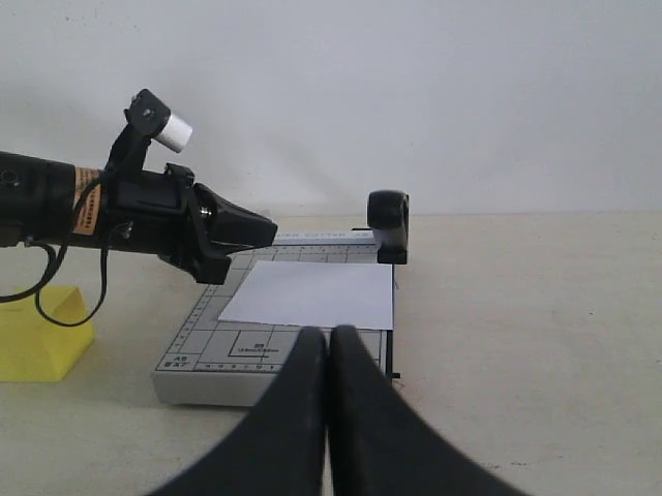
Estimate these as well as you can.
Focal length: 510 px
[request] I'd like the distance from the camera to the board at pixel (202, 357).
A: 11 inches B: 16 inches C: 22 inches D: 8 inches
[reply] B: 16 inches
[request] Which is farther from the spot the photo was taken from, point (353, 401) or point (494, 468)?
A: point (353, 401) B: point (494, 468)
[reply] B: point (494, 468)
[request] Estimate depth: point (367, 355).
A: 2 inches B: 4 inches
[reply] B: 4 inches
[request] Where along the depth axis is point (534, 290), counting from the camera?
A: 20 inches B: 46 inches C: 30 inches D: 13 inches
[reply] A: 20 inches
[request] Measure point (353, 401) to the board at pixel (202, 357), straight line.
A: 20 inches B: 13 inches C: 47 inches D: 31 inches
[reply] B: 13 inches
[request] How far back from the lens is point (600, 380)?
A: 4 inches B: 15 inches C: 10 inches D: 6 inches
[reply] B: 15 inches
